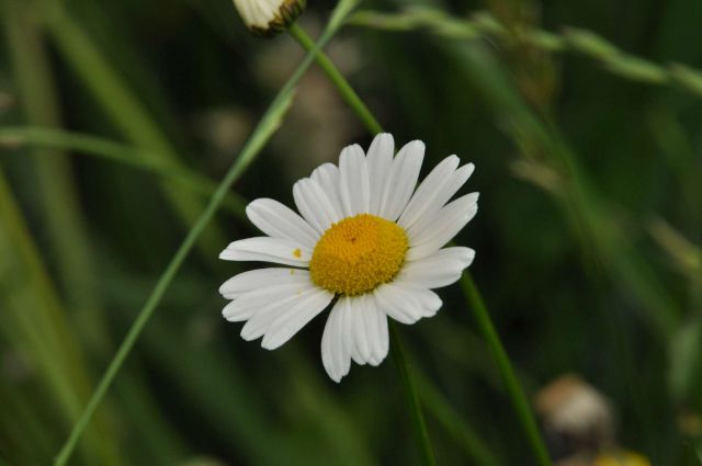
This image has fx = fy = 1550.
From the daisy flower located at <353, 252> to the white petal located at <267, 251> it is 1.8 cm.
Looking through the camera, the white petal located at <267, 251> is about 23.3 cm away.
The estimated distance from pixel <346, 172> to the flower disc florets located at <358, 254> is 1.8 cm.
